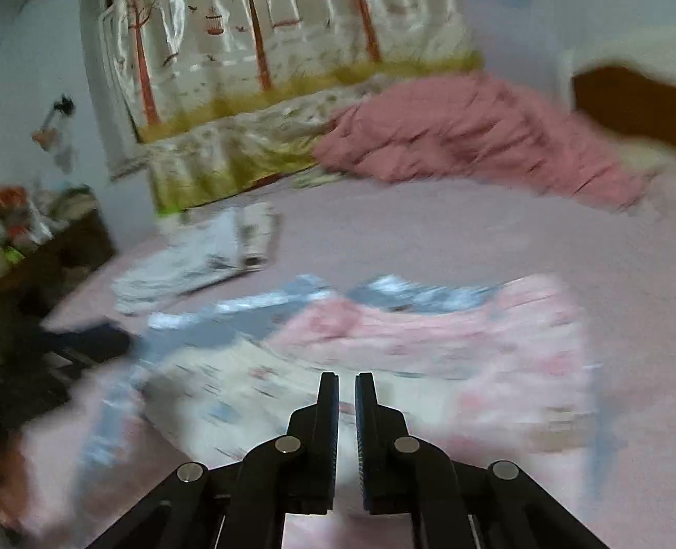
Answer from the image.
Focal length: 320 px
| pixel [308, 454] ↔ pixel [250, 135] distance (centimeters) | 132.5 |
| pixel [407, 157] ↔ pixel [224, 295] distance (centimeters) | 64.6 |
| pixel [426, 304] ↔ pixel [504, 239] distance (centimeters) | 20.7 |
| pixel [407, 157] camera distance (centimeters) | 86.5 |
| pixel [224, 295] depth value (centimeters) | 50.5 |
